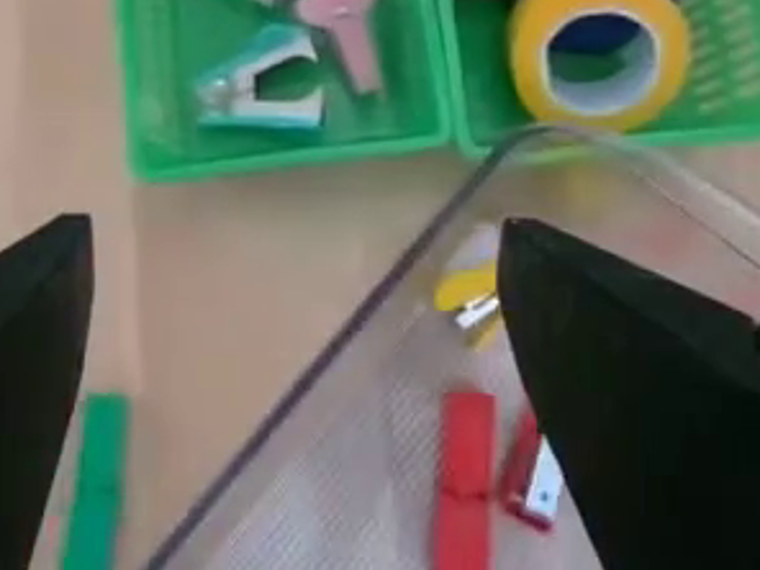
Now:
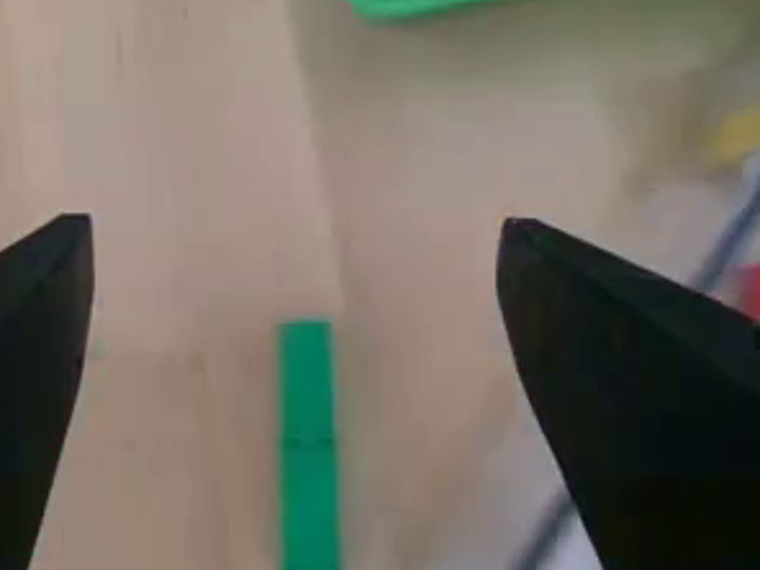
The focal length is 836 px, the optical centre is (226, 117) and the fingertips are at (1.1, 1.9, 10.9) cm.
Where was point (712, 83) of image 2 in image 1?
[447, 250]
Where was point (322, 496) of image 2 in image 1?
[100, 536]
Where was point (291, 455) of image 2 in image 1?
[82, 497]
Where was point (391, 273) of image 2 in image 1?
[182, 367]
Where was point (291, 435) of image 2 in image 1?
[85, 479]
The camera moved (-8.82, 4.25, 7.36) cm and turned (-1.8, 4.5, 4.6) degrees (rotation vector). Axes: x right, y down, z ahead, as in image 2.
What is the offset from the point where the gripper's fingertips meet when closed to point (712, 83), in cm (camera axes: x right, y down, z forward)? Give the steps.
Match in image 1: (447, 250)
Lens distortion: small
Corrected for the turn = (447, 250) rotated by (1.8, -4.5, -4.6) degrees = (386, 206)
Disparity in x = 386 − 712 = -326 px
Pixels from centre = 386 − 226 = 160 px
Depth = (focal length × move right − pixels from centre × move ahead) ÷ disparity = (836 × (-8.82) − 160 × 7.36) ÷ (-326) = (-7373.52 − 1177.6) ÷ (-326) = -8551.12 ÷ (-326) = 26.2 cm
Right of the camera ≈ 15.4 cm
Down from the camera ≈ -1.1 cm
From the fingertips = (right, down, depth) − fingertips = (15.4, -1.1, 26.2) − (1.1, 1.9, 10.9) = (14.3, -3.0, 15.3) cm
Would closing now pinch that exact spot? no
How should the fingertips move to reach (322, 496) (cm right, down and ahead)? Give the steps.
Match in image 1: (100, 536)
Lens distortion: small
Corrected for the turn = (100, 536) rotated by (1.8, -4.5, -4.6) degrees = (68, 520)
Disparity in x = 68 − 322 = -254 px
Pixels from centre = 68 − 226 = -158 px
Depth = (focal length × move right − pixels from centre × move ahead) ÷ disparity = (836 × (-8.82) − (-158) × 7.36) ÷ (-254) = (-7373.52 − (-1162.88)) ÷ (-254) = -6210.64 ÷ (-254) = 24.5 cm
Right of the camera = (x − centre x) × depth ÷ focal length = (322 − 226) × 24.5 ÷ 836 = 2.8 cm
Down from the camera = (y − centre y) × depth ÷ focal length = (496 − 117) × 24.5 ÷ 836 = 11.1 cm
From the fingertips = (right, down, depth) − fingertips = (2.8, 11.1, 24.5) − (1.1, 1.9, 10.9) = (1.7, 9.2, 13.6) cm
Would closing now pinch that exact spot? no
